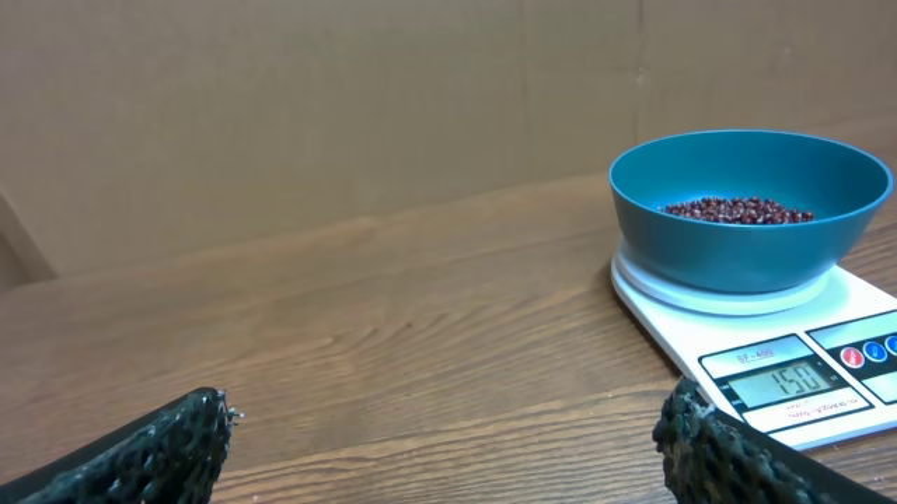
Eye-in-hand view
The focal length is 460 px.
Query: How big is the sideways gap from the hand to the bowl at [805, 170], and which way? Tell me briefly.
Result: It's 10.7 in right.
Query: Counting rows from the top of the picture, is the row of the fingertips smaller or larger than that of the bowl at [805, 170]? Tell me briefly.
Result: The row number is larger for the fingertips.
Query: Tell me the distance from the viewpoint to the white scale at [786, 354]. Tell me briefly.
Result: About 10.9 in.
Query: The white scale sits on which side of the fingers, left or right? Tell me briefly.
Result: Right, that's it.
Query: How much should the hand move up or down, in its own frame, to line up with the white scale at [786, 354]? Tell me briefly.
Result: The gripper should go 4.1 in down.
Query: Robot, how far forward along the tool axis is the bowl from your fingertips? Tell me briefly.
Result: Approximately 10.6 in.
